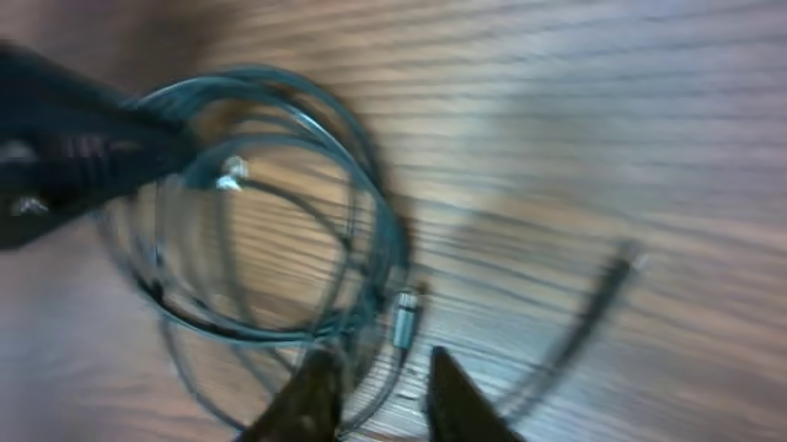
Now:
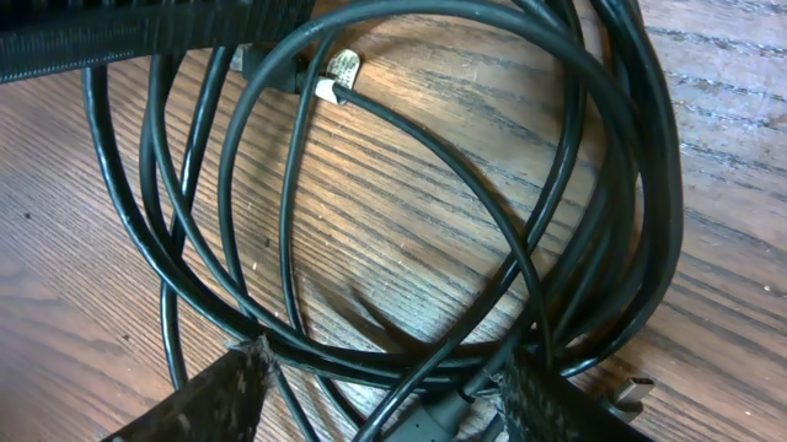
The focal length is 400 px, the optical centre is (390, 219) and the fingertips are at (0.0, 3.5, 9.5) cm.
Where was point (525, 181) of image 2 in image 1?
[339, 205]
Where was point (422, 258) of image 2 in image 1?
[304, 262]
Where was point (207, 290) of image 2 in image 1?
[194, 316]
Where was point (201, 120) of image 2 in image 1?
[160, 217]
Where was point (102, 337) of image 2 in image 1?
[133, 382]
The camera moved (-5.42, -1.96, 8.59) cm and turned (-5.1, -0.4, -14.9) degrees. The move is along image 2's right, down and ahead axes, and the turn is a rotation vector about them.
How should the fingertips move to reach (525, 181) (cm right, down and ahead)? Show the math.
In image 1: (339, 205)
Lens distortion: small
Without the rotation = (339, 205) rotated by (5.1, 0.4, 14.9) degrees = (351, 157)
Shift in x = 351 - 525 = -174 px
Pixels from centre = 351 - 390 = -39 px
Depth = (focal length * move right - pixels from centre * move ahead) / shift = (400 * (-5.42) - (-39) * 8.59) / (-174) = (-2168 - (-335.01)) / (-174) = -1832.99 / (-174) = 10.5 cm
Right of the camera = (x - centre x) * depth / focal length = (525 - 390) * 10.5 / 400 = 3.5 cm
Down from the camera = (y - centre y) * depth / focal length = (181 - 219) * 10.5 / 400 = -1.0 cm
Offset = (right, down, depth) - fingertips = (3.5, -1.0, 10.5) - (0.0, 3.5, 9.5) = (3.5, -4.5, 1.0) cm
If I closed now, would that point be between the fingertips? no
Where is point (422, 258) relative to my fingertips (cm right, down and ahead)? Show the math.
In image 1: (304, 262)
Lens distortion: small
Without the rotation = (304, 262) rotated by (5.1, 0.4, 14.9) degrees = (304, 204)
Shift in x = 304 - 422 = -118 px
Pixels from centre = 304 - 390 = -86 px
Depth = (focal length * move right - pixels from centre * move ahead) / shift = (400 * (-5.42) - (-86) * 8.59) / (-118) = (-2168 - (-738.74)) / (-118) = -1429.26 / (-118) = 12.1 cm
Right of the camera = (x - centre x) * depth / focal length = (422 - 390) * 12.1 / 400 = 1.0 cm
Down from the camera = (y - centre y) * depth / focal length = (258 - 219) * 12.1 / 400 = 1.2 cm
Offset = (right, down, depth) - fingertips = (1.0, 1.2, 12.1) - (0.0, 3.5, 9.5) = (1.0, -2.3, 2.6) cm
If I closed now, would that point be between the fingertips? no
